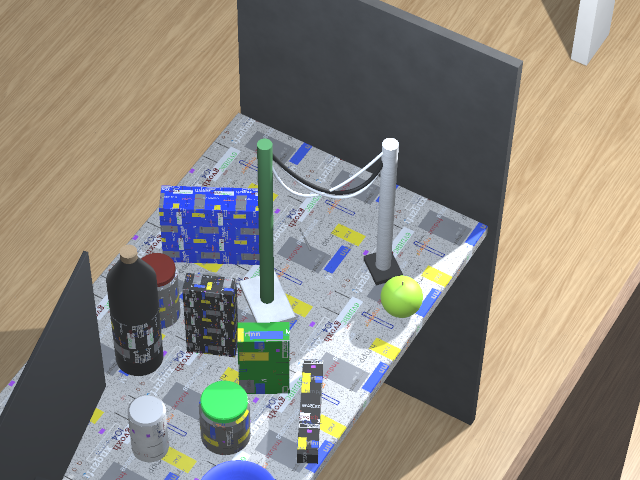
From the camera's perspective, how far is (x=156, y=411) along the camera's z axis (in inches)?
130.40

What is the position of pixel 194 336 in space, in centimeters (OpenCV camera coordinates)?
(-22.8, 17.6, 349.9)

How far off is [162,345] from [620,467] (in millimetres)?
1104

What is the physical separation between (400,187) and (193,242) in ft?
1.467

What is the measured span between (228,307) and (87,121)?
5.181 ft

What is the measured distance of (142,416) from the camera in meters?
3.305

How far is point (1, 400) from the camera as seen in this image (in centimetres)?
346.9

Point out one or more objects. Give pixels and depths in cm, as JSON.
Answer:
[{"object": "jar", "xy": [224, 418], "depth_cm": 331.3}, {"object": "box", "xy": [210, 224], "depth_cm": 357.8}]

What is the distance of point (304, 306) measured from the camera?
360.9cm

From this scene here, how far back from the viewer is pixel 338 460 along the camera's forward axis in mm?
4253

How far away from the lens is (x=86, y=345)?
3.138 metres

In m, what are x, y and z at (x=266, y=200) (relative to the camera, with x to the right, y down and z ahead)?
(-0.093, -0.069, 3.359)

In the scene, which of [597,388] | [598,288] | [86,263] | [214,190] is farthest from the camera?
[598,288]

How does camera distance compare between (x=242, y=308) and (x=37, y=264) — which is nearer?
(x=242, y=308)

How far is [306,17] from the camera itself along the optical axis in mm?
3630

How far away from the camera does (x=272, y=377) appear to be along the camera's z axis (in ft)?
11.297

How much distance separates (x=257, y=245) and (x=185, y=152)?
123.4cm

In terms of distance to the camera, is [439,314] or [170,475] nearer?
[170,475]
